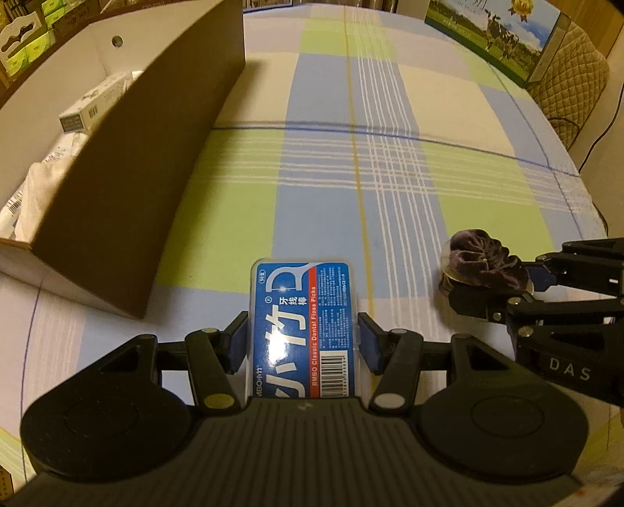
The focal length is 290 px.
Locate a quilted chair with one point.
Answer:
[573, 78]

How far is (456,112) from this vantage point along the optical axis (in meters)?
0.307

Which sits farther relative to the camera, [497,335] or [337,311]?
[497,335]

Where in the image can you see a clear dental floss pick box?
(302, 312)

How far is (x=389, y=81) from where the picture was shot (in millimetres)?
324

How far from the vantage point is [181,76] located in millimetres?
174

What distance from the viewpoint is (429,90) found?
32.4cm

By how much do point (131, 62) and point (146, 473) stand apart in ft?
1.542

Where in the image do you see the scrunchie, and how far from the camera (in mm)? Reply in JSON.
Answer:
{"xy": [481, 259], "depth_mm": 139}

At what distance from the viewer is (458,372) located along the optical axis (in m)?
0.066

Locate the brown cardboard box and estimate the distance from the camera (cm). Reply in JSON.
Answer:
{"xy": [129, 187], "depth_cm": 14.5}

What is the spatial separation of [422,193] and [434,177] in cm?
2.8

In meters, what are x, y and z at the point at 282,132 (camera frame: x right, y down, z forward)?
(-0.022, -0.111, 0.267)

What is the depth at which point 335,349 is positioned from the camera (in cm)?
12.0

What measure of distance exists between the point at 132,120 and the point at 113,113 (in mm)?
20

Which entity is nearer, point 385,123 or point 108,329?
point 108,329

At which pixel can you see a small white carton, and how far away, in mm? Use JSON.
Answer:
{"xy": [93, 105], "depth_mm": 227}

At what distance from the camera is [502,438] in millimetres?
40

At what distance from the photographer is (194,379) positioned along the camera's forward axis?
0.224ft

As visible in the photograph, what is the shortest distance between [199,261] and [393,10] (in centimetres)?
148.7

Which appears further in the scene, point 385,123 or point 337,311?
point 385,123

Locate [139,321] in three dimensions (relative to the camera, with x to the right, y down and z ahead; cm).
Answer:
(-11.7, 5.3, 17.8)
